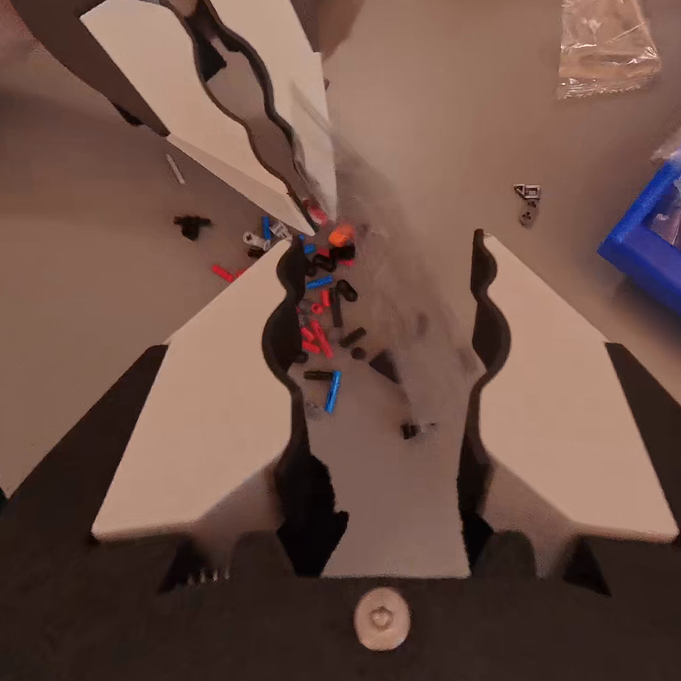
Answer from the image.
Tell me how far into the scene the surface at (371, 52) sits, measured from the camera. Roughly is fine. Answer in a sentence.
From the look of it, the surface at (371, 52) is 30 cm from the camera.
Tell me how far into the scene the blurred bag at pixel (410, 308) sits, measured from the camera. Roughly is fine. Answer in a sentence.
From the look of it, the blurred bag at pixel (410, 308) is 28 cm from the camera.
Tell me how far into the scene the surface at (102, 319) sits, measured from the camera. Roughly is fine. Answer in a sentence.
From the look of it, the surface at (102, 319) is 33 cm from the camera.
Tell me how far into the scene the surface at (675, 440) sits, measured from the camera. Roughly is fine. Answer in a sentence.
From the look of it, the surface at (675, 440) is 7 cm from the camera.
Tell me how far into the scene the surface at (491, 421) sits, measured from the camera. Roughly is fine. Answer in a sentence.
From the look of it, the surface at (491, 421) is 8 cm from the camera.
Tell me how far into the scene the surface at (3, 1) sits, measured from the camera. Roughly is fine. Answer in a sentence.
From the look of it, the surface at (3, 1) is 24 cm from the camera.
